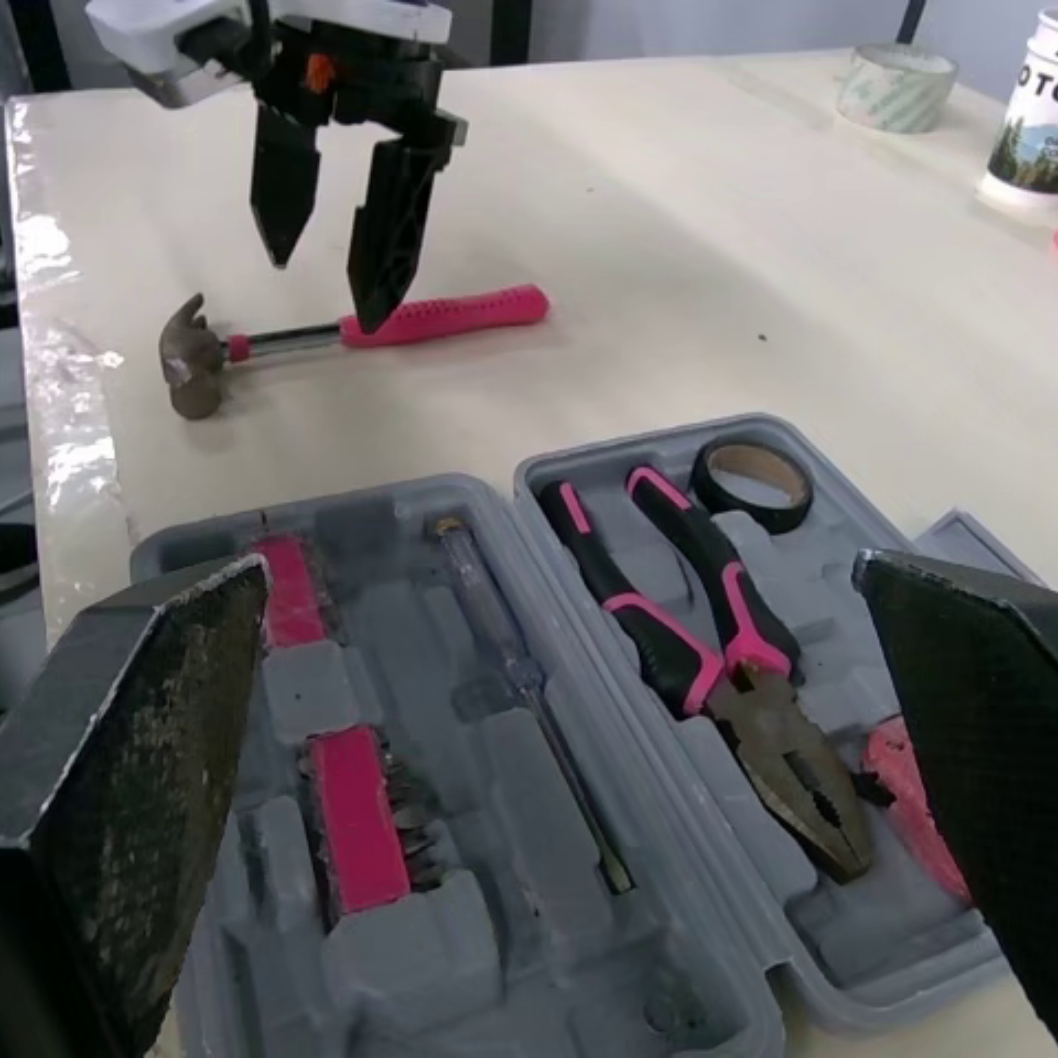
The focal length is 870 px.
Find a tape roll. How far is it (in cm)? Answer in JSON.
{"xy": [900, 87], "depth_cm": 64.8}
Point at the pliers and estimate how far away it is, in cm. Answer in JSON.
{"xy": [737, 682], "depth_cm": 25.6}
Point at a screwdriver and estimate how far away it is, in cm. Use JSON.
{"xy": [483, 605], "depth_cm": 27.5}
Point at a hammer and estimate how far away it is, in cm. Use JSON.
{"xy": [195, 351], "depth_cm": 37.0}
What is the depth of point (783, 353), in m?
0.43
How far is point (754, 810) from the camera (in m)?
0.22
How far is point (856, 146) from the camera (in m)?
0.66
